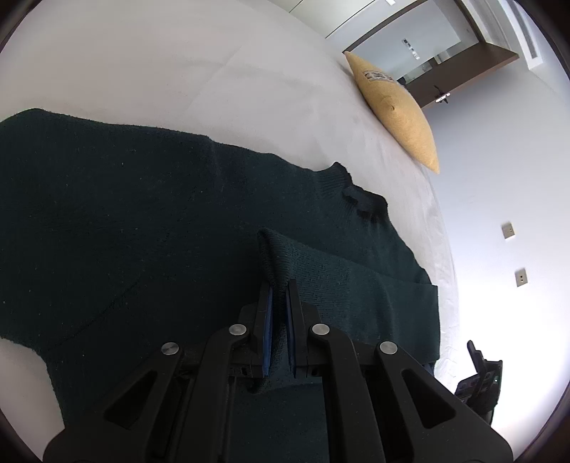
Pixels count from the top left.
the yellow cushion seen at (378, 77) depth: 55.5cm
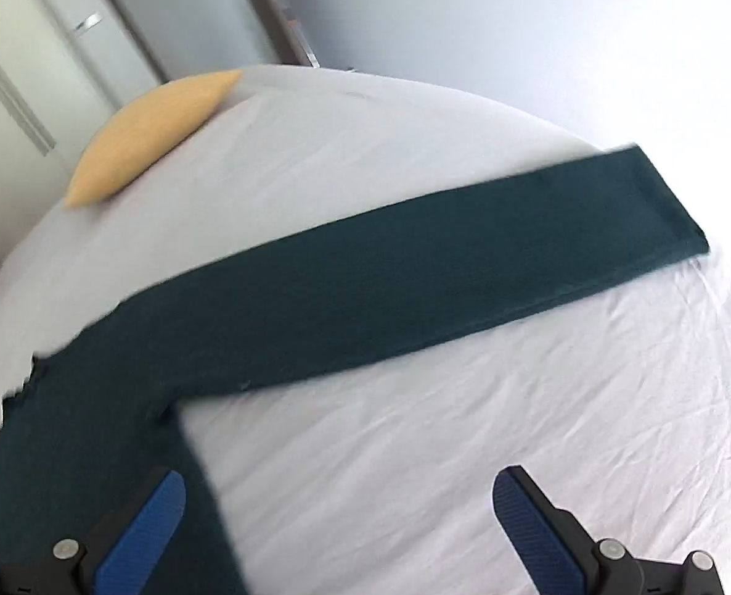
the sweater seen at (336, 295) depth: 24.3cm
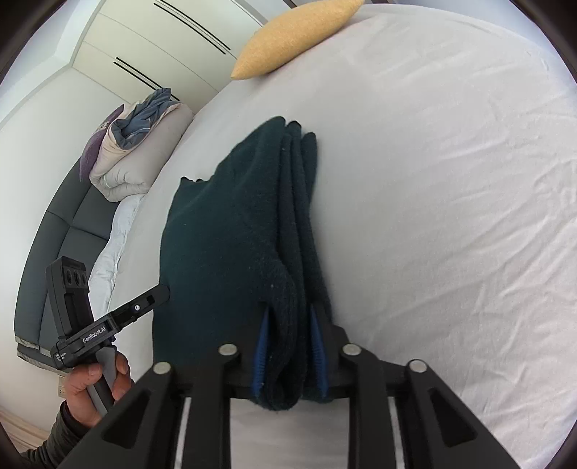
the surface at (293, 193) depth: 16.8cm
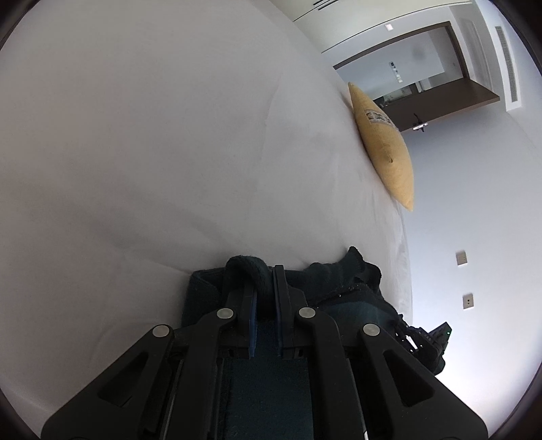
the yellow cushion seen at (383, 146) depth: 51.3cm
